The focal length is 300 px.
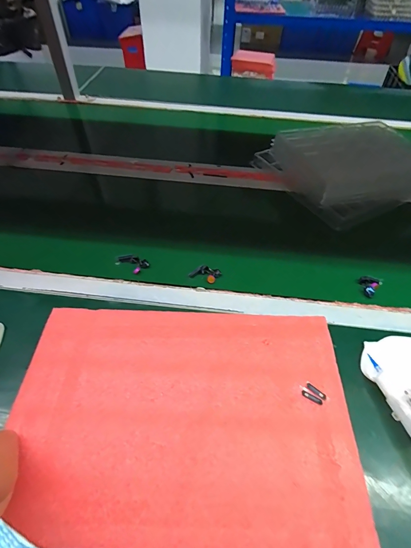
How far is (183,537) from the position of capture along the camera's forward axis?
0.968 feet

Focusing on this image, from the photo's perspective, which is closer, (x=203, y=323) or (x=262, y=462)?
(x=262, y=462)

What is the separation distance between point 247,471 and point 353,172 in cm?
55.2

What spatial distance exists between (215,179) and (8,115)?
87.4 centimetres

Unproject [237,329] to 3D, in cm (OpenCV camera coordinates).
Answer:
(4.7, 8.2, 43.9)

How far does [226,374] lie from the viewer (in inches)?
15.67

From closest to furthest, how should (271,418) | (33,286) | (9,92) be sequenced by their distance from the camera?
(271,418) < (33,286) < (9,92)

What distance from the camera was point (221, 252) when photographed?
1.752 ft

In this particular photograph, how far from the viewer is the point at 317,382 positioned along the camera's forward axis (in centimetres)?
39.0

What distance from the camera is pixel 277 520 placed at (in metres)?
0.30

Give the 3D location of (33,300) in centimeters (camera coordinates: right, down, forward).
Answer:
(-28.2, 4.3, 49.0)

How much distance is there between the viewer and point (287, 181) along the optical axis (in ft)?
2.29

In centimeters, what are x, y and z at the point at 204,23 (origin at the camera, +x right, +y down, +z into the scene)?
(-0.8, -179.5, 214.2)

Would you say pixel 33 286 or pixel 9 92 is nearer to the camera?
pixel 33 286

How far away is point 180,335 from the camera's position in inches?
17.24

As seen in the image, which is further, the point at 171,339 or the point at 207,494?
the point at 171,339

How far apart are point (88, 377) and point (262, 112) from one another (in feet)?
3.05

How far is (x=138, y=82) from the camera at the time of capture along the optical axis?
1382 mm

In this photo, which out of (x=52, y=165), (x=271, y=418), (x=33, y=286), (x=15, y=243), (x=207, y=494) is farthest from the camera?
(x=52, y=165)

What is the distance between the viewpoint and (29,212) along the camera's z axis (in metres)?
1.60

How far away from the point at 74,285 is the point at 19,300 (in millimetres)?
88

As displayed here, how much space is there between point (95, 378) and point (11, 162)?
2.154 feet

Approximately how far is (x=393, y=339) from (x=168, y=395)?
0.33m
